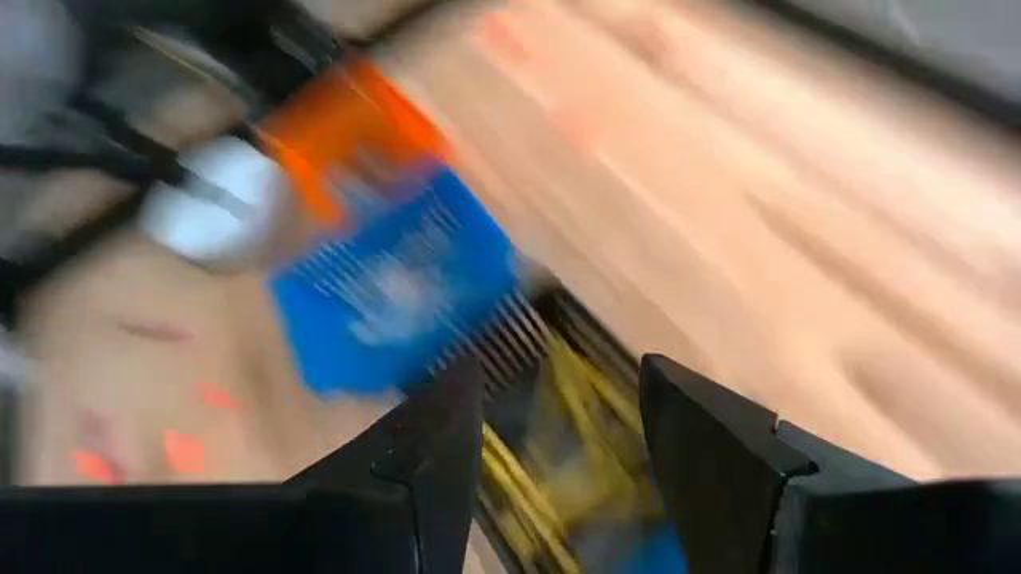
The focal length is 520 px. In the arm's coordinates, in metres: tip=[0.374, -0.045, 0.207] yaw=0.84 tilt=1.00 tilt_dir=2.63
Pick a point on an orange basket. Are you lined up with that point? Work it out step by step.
Orange basket: at (348, 120)
Going straight down, the gripper lands at: (671, 536)
Gap right in the image ≈ -0.228 m
Gap up in the image ≈ 0.352 m
Image right, in the arm's axes = (cos(yaw), sin(yaw)) = (cos(0.84), sin(0.84)) = (0.667, 0.745)
Image up, in the arm's axes = (-sin(yaw), cos(yaw)) = (-0.745, 0.667)
Move = gap right × image right + gap up × image up = -0.228 × (0.667, 0.745) + 0.352 × (-0.745, 0.667) = (-0.414, 0.065) m
New position = tip + move = (0.374, -0.045) + (-0.414, 0.065) = (-0.040, 0.020) m
Length of the move = √((-0.414)² + 0.065²) = 0.419 m
Lined up (within 0.02 m)? 0.419 ≥ 0.02, so no
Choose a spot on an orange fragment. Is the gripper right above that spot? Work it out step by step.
Orange fragment: at (182, 445)
Going straight down, the gripper lands at: (671, 536)
Gap right in the image ≈ -0.355 m
Gap up in the image ≈ 0.078 m
Image right, in the arm's axes = (cos(yaw), sin(yaw)) = (cos(0.84), sin(0.84)) = (0.667, 0.745)
Image up, in the arm's axes = (-sin(yaw), cos(yaw)) = (-0.745, 0.667)
Move = gap right × image right + gap up × image up = -0.355 × (0.667, 0.745) + 0.078 × (-0.745, 0.667) = (-0.295, -0.212) m
New position = tip + move = (0.374, -0.045) + (-0.295, -0.212) = (0.079, -0.257) m
Length of the move = √((-0.295)² + (-0.212)²) = 0.363 m
Lined up (within 0.02 m)? 0.363 ≥ 0.02, so no
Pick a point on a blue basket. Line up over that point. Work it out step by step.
Blue basket: at (394, 287)
Going straight down, the gripper lands at: (671, 536)
Gap right in the image ≈ -0.178 m
Gap up in the image ≈ 0.180 m
Image right, in the arm's axes = (cos(yaw), sin(yaw)) = (cos(0.84), sin(0.84)) = (0.667, 0.745)
Image up, in the arm's axes = (-sin(yaw), cos(yaw)) = (-0.745, 0.667)
Move = gap right × image right + gap up × image up = -0.178 × (0.667, 0.745) + 0.180 × (-0.745, 0.667) = (-0.253, -0.013) m
New position = tip + move = (0.374, -0.045) + (-0.253, -0.013) = (0.121, -0.058) m
Length of the move = √((-0.253)² + (-0.013)²) = 0.253 m
Lined up to begin with (within 0.02 m)? 0.253 ≥ 0.02, so no
